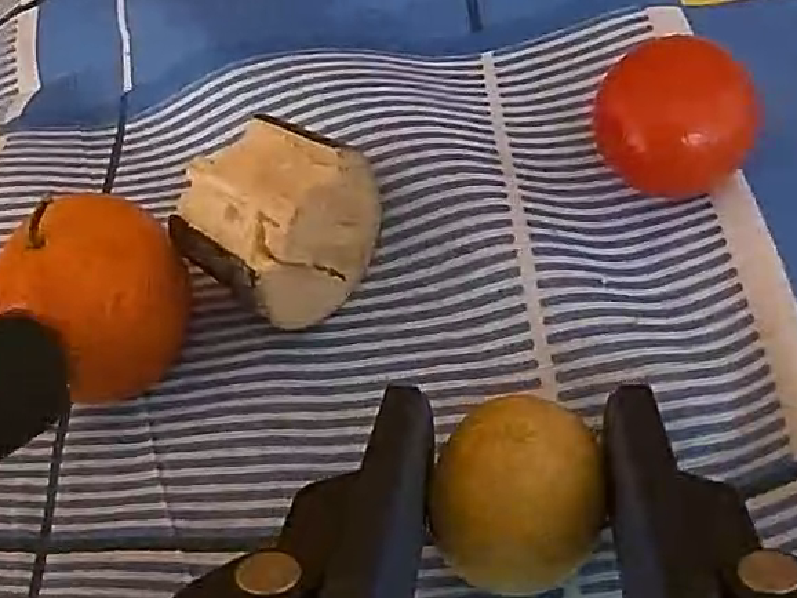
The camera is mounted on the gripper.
(1) To slide the red tomato located at <674, 102> horizontally in the image until it touches the beige chunk, which way does the red tomato located at <674, 102> move, left or right?
Solution: Left
(2) Which direction, right or left from the camera's perspective, does the small yellow-brown round fruit located at <515, 500> travel if someone pushes it directly away from the beige chunk?
Solution: Right
(3) If the small yellow-brown round fruit located at <515, 500> tows the red tomato located at <674, 102> behind it, which way is the pair heading in the image, left or right?
Solution: Left
(4) Once the picture is rotated 180 degrees, which would have the larger top-origin y pixel value, the red tomato located at <674, 102> or the beige chunk?
Solution: The red tomato
(5) Which is nearer to bumping into the bottom border of the picture: the small yellow-brown round fruit located at <515, 500> or the beige chunk?
Solution: The small yellow-brown round fruit
